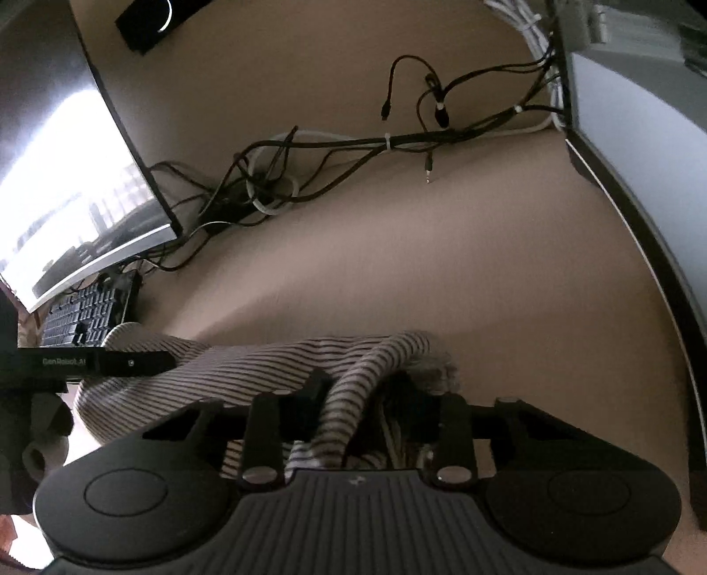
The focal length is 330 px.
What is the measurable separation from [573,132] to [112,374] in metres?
0.418

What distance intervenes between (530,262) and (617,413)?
122mm

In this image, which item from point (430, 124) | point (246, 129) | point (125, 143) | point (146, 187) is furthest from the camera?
point (246, 129)

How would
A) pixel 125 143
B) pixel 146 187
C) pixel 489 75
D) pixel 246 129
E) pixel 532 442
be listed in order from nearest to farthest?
pixel 532 442 → pixel 125 143 → pixel 146 187 → pixel 489 75 → pixel 246 129

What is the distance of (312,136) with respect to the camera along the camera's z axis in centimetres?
35.4

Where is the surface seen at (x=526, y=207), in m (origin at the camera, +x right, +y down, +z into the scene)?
(0.143, -0.077, 0.246)

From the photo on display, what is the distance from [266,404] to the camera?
0.275 feet

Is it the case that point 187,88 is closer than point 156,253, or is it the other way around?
point 187,88

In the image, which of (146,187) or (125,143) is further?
(146,187)

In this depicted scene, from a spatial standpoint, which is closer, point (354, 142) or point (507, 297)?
point (507, 297)

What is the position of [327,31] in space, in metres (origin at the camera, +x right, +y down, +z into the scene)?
(-0.032, -0.285, 0.266)

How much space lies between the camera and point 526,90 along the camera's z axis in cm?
27.0

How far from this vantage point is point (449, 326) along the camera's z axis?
0.670 feet

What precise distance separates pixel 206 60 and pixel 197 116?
0.278ft

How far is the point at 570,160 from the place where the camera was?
0.262 metres

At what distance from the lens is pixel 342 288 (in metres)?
0.264

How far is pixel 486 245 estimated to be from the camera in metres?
0.237

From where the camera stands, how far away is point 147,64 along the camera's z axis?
0.980 feet

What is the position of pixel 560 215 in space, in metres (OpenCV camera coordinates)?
(0.166, -0.068, 0.226)

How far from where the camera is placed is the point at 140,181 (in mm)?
220

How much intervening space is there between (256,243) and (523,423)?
0.342 meters

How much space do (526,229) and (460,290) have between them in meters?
0.080

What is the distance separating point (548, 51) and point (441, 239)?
0.241m
